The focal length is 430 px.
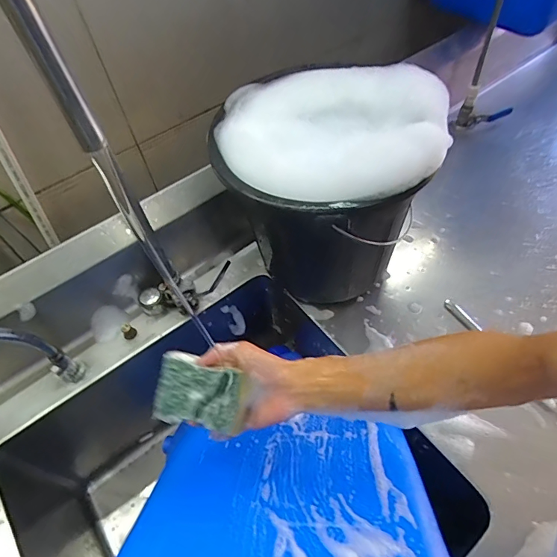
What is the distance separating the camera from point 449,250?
0.76 m

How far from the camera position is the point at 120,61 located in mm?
713

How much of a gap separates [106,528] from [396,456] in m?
0.61

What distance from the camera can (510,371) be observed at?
0.39m

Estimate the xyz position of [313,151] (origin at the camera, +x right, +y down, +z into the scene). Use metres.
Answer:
(0.044, -0.162, 0.537)

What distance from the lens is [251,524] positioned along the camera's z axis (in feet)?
1.38

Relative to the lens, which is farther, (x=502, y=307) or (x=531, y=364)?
(x=502, y=307)

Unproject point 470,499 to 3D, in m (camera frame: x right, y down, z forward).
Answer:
(0.248, 0.286, 0.547)

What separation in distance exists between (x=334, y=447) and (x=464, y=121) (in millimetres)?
793

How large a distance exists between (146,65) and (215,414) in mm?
620

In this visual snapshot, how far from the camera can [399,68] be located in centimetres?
56.3

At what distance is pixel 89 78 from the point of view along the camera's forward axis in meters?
0.70

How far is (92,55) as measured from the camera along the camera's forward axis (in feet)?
2.23

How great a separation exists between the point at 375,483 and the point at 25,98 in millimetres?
721

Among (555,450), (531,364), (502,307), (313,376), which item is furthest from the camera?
(502,307)

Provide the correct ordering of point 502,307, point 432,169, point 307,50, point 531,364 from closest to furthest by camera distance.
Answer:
point 531,364
point 432,169
point 502,307
point 307,50

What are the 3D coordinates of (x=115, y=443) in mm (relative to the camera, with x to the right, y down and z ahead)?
(-329, 334, 868)

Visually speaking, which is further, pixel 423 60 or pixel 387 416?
pixel 423 60

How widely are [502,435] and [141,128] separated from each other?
0.79 m

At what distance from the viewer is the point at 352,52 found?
1139 mm

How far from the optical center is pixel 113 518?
82.6 centimetres

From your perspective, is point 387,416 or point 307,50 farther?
point 307,50

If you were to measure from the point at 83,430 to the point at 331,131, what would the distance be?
0.71 m
